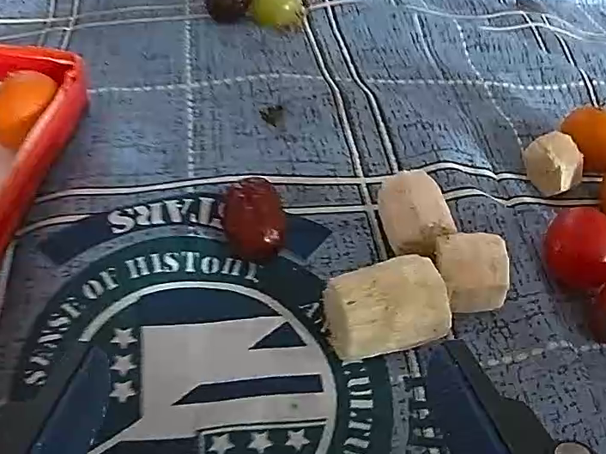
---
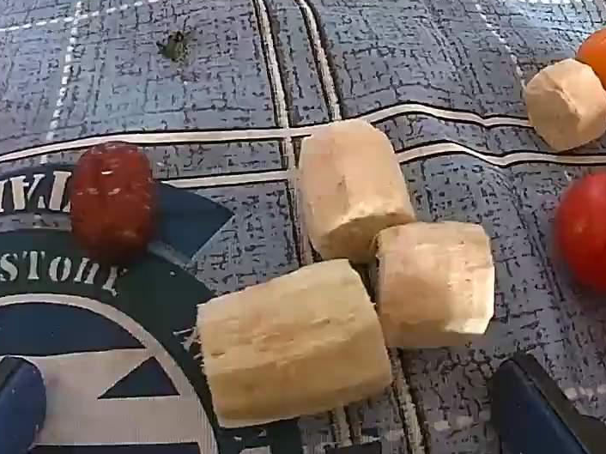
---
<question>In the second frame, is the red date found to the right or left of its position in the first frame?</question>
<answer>left</answer>
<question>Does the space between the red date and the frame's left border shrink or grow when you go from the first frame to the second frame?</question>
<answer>shrink</answer>
